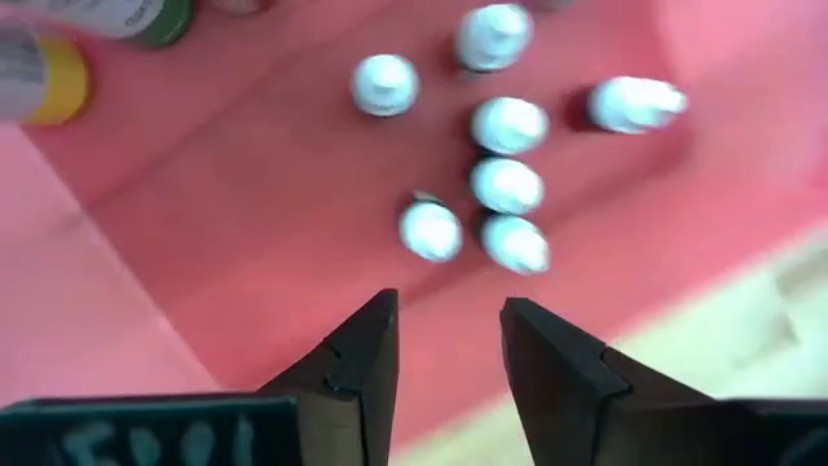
jaw alignment to the bottle at (44,73): left: 12 cm / up: 6 cm
forward end effector travel left to the bottle at (44,73): 4 cm
